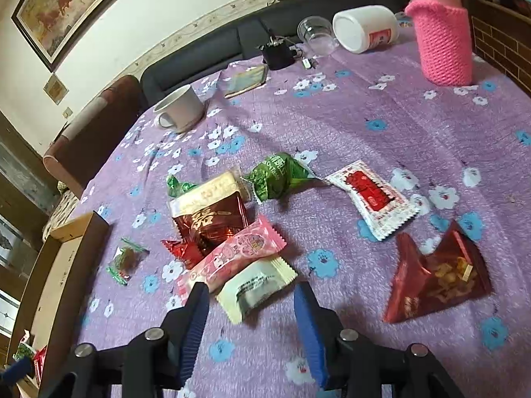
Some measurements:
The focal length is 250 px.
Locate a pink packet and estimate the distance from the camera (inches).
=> <238, 253>, 6.7 inches
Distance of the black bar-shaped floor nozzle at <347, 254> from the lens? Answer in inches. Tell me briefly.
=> I can't see the black bar-shaped floor nozzle here.
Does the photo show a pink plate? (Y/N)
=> N
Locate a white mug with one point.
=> <179, 109>
